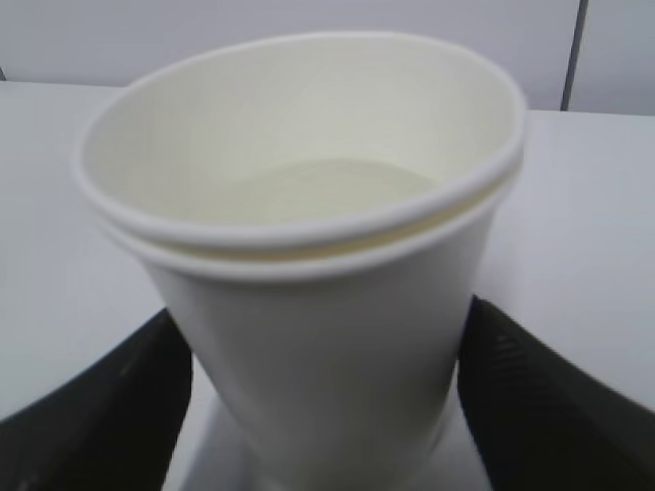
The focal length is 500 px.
From the look of it, the surface at 103,452 is 75 millimetres from the camera.
Looking through the camera, the surface at 585,447 is about 68 millimetres away.
From the surface at 378,415 to the surface at 585,447 it is 38 millimetres.
Of the two, the surface at 614,310 and the surface at 432,427, the one nearest the camera is the surface at 432,427.
